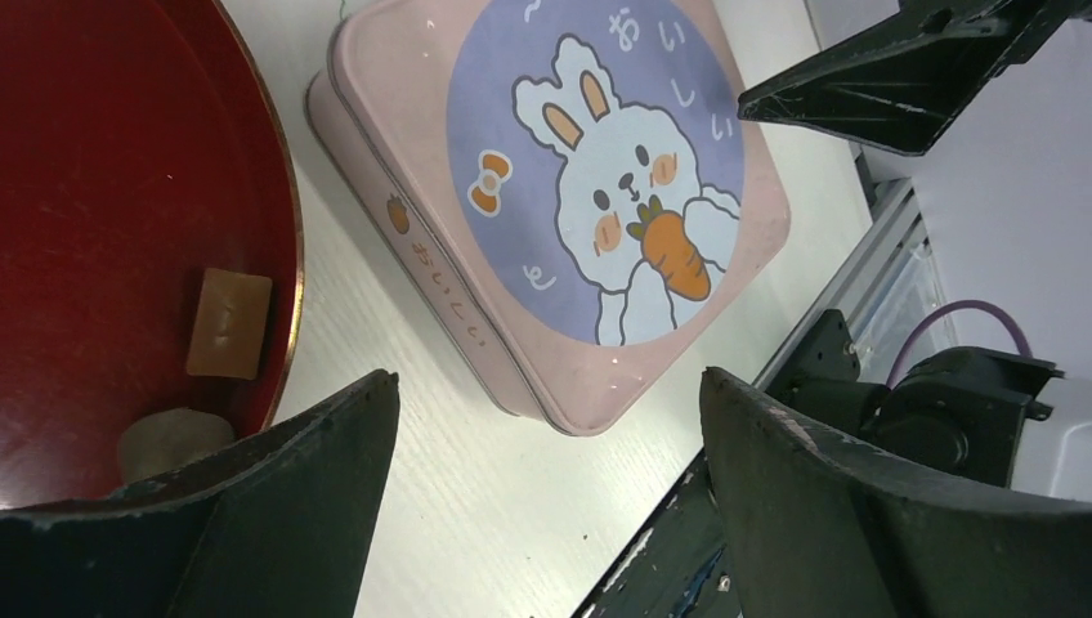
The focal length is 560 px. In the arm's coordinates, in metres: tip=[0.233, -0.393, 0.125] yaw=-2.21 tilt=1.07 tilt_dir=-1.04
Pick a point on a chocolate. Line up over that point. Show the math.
Chocolate: pixel (233, 308)
Spot straight below the gripper: (397, 367)
Gap right in the image ≈ -0.065 m
Gap up in the image ≈ 0.022 m
Image right, in the arm's axes = (cos(yaw), sin(yaw)) = (cos(-2.21), sin(-2.21)) = (-0.597, -0.803)
Image up, in the arm's axes = (-sin(yaw), cos(yaw)) = (0.803, -0.597)
Move = gap right * image right + gap up * image up = -0.065 * (-0.597, -0.803) + 0.022 * (0.803, -0.597) = (0.056, 0.039) m
Goal = tip + move = (0.233, -0.393) + (0.056, 0.039) = (0.289, -0.354) m
Length of the move = sqrt(0.056^2 + 0.039^2) = 0.068 m
Lined up to begin with (within 0.02 m)? 0.068 >= 0.02, so no
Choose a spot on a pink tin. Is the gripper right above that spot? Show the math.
Pink tin: pixel (555, 166)
Spot straight below the gripper: (397, 367)
Gap right in the image ≈ 0.043 m
Gap up in the image ≈ 0.081 m
Image right, in the arm's axes = (cos(yaw), sin(yaw)) = (cos(-2.21), sin(-2.21)) = (-0.597, -0.803)
Image up, in the arm's axes = (-sin(yaw), cos(yaw)) = (0.803, -0.597)
Move = gap right * image right + gap up * image up = 0.043 * (-0.597, -0.803) + 0.081 * (0.803, -0.597) = (0.039, -0.083) m
Goal = tip + move = (0.233, -0.393) + (0.039, -0.083) = (0.272, -0.476) m
Length of the move = sqrt(0.039^2 + (-0.083)^2) = 0.092 m
Lined up (within 0.02 m)? 0.092 >= 0.02, so no
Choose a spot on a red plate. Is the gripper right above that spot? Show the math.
Red plate: pixel (150, 180)
Spot straight below the gripper: (397, 367)
Gap right in the image ≈ -0.090 m
Gap up in the image ≈ 0.065 m
Image right, in the arm's axes = (cos(yaw), sin(yaw)) = (cos(-2.21), sin(-2.21)) = (-0.597, -0.803)
Image up, in the arm's axes = (-sin(yaw), cos(yaw)) = (0.803, -0.597)
Move = gap right * image right + gap up * image up = -0.090 * (-0.597, -0.803) + 0.065 * (0.803, -0.597) = (0.106, 0.033) m
Goal = tip + move = (0.233, -0.393) + (0.106, 0.033) = (0.339, -0.360) m
Length of the move = sqrt(0.106^2 + 0.033^2) = 0.111 m
Lined up (within 0.02 m)? 0.111 >= 0.02, so no
